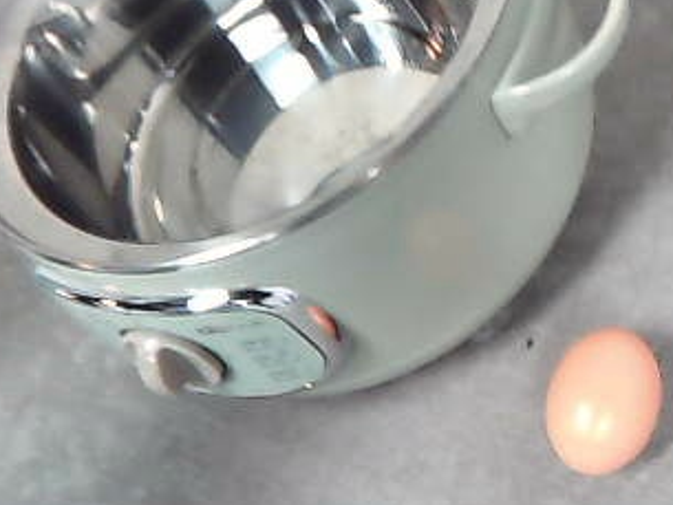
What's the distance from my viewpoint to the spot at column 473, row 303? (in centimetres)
38.4 cm or so.
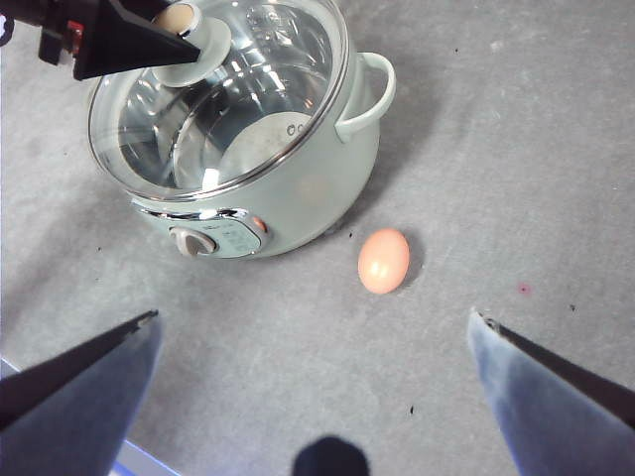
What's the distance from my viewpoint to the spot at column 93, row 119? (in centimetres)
40.0 cm or so.
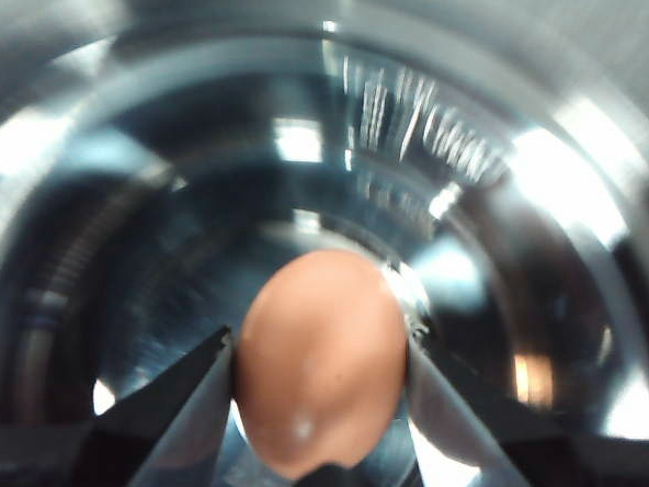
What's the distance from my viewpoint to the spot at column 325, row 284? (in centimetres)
11.4 cm or so.
